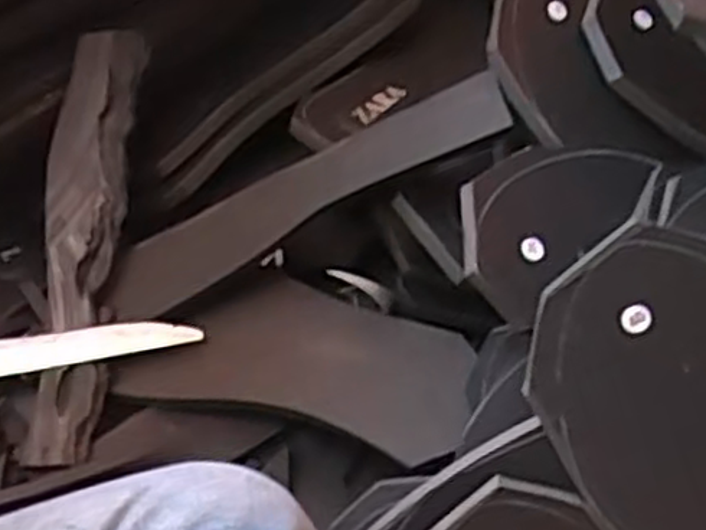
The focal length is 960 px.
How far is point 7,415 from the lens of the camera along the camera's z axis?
550 mm

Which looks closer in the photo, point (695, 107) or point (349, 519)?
point (349, 519)

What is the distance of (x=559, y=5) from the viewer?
0.523 metres

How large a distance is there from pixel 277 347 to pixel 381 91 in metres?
0.176

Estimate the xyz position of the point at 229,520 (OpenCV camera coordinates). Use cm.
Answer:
(-5.0, 10.5, 39.0)

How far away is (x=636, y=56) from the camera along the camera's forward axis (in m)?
0.525

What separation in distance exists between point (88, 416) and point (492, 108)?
0.271 m

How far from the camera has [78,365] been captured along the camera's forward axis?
1.720ft

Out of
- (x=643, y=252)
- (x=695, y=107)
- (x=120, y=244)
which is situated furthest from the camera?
(x=120, y=244)

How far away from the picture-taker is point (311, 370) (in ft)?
1.687

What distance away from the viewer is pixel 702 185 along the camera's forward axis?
42.2cm

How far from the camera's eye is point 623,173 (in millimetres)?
485

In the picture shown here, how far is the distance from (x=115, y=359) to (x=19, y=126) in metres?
0.158

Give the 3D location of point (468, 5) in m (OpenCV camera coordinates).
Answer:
(0.081, -0.183, 0.687)

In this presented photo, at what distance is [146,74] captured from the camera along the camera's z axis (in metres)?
0.581

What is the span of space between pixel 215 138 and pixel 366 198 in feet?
0.377

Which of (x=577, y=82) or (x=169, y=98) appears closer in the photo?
(x=577, y=82)

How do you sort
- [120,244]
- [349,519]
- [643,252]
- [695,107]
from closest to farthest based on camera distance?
[643,252]
[349,519]
[695,107]
[120,244]

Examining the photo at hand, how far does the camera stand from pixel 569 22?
52.7 centimetres

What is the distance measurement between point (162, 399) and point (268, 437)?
0.063 meters

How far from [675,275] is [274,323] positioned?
0.755ft

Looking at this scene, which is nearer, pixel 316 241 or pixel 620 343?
pixel 620 343

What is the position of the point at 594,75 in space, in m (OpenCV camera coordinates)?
(0.126, -0.100, 0.520)
